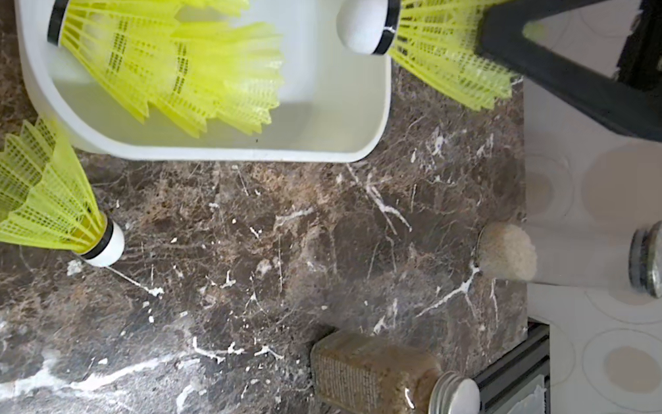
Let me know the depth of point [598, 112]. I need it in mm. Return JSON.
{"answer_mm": 213}
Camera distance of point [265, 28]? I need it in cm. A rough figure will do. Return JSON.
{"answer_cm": 27}
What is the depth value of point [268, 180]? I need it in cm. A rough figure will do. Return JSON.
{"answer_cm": 34}
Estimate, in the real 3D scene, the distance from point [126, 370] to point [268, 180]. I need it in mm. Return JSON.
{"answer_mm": 167}
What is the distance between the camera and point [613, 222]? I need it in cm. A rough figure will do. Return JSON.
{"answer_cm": 70}
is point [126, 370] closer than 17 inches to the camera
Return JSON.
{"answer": true}
